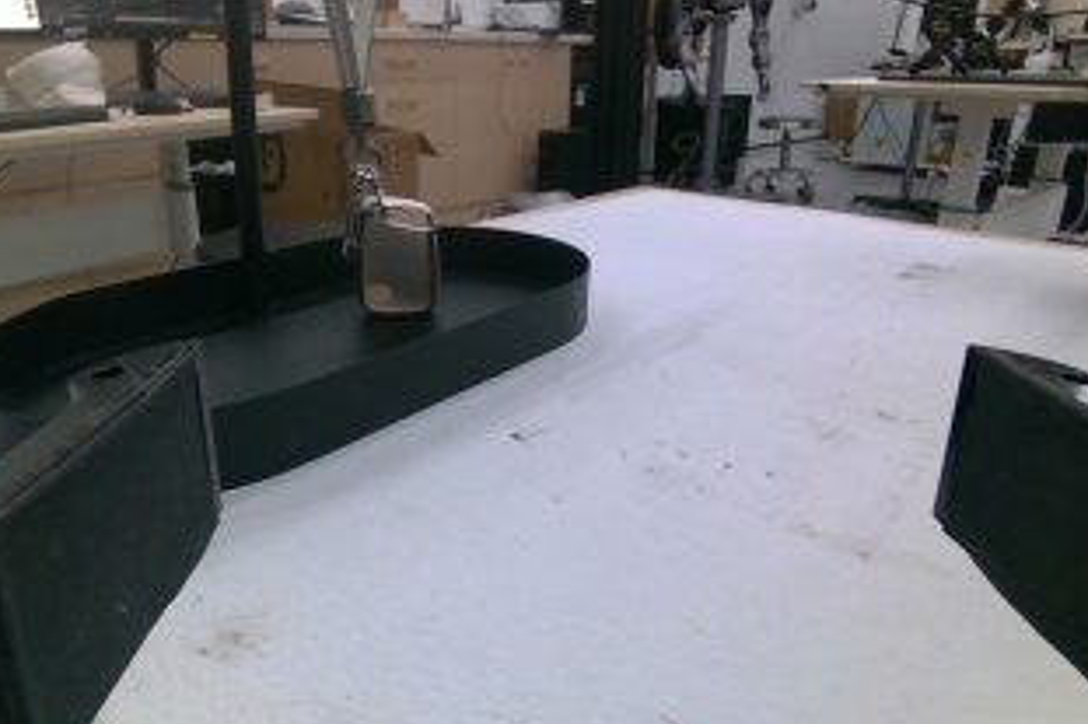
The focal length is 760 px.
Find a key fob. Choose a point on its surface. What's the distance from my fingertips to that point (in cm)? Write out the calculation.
Where the fingertips would meet: at (565, 382), depth ≈ 11.4 cm
Key fob: at (400, 232), depth ≈ 37.8 cm
Ahead = object depth - fingertip depth = 37.8 - 11.4 = 26.4 cm
Right of the fingertips ≈ -5.9 cm
Down from the fingertips ≈ -5.7 cm
Distance = √(ahead² + right² + down²) = √(26.4² + (-5.9)² + (-5.7)²) = 27.6 cm
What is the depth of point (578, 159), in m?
3.28
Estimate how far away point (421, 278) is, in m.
0.39
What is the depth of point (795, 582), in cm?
20.7
